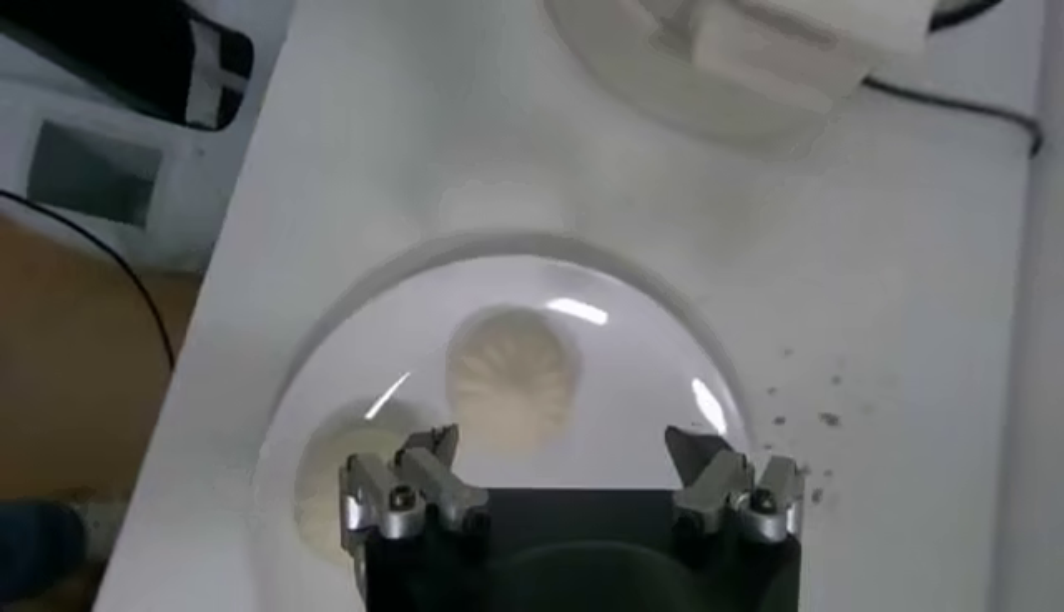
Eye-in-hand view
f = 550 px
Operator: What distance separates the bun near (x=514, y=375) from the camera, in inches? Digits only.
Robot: 14.3
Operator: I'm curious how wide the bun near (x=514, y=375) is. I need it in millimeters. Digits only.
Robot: 86
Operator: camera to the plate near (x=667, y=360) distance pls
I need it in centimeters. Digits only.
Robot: 36.9
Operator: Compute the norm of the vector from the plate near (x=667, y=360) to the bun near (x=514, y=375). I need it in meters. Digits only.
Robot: 0.104
